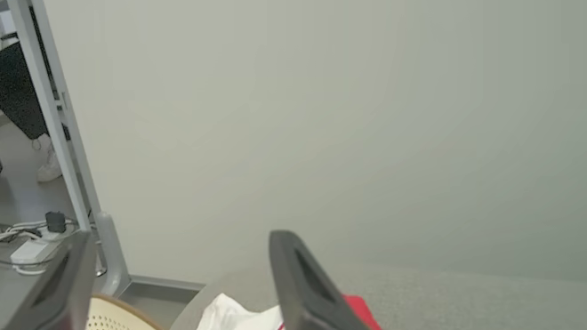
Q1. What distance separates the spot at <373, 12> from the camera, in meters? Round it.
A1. 0.67 meters

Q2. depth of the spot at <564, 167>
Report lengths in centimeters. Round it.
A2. 71 centimeters

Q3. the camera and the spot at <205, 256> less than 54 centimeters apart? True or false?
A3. False

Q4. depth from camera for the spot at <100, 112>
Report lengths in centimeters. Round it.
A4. 80 centimeters

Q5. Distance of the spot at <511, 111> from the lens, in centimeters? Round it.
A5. 69 centimeters

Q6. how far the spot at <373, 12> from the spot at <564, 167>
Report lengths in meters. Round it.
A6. 0.35 meters

